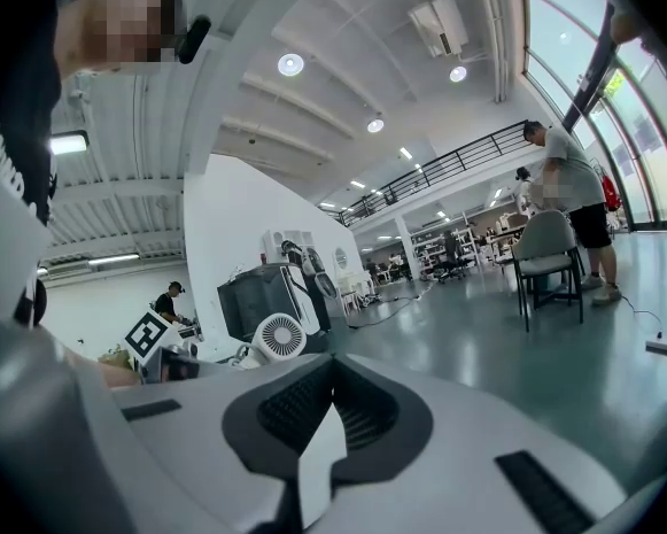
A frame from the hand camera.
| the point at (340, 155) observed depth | 22.0 feet |
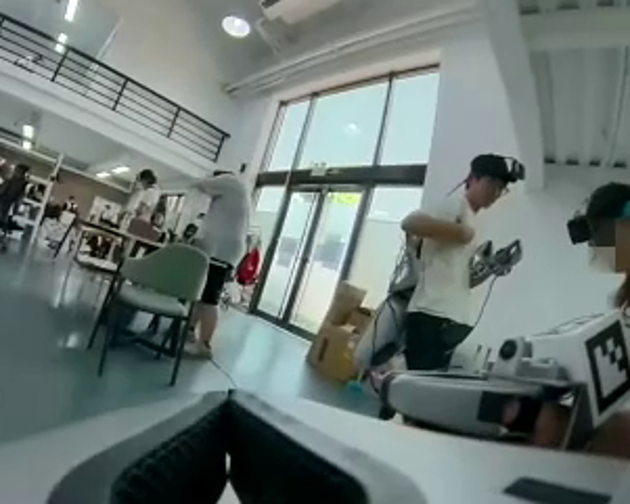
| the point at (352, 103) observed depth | 17.2 feet |
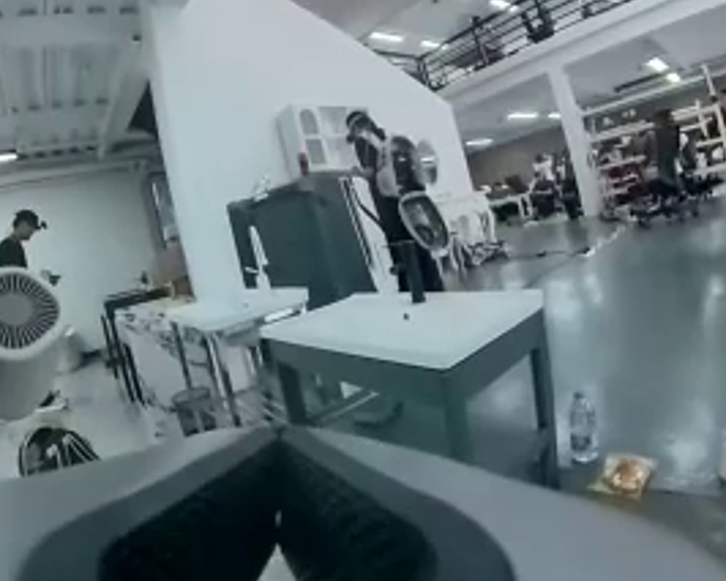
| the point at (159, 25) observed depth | 6.5 feet |
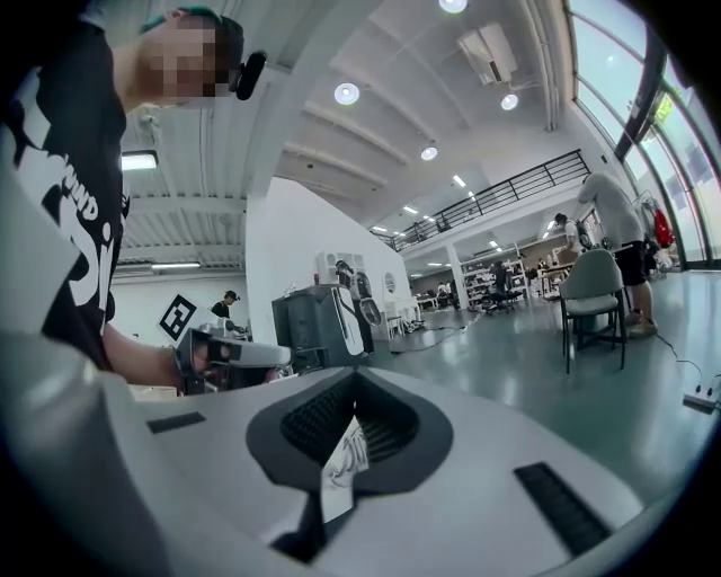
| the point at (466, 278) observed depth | 17.5 feet |
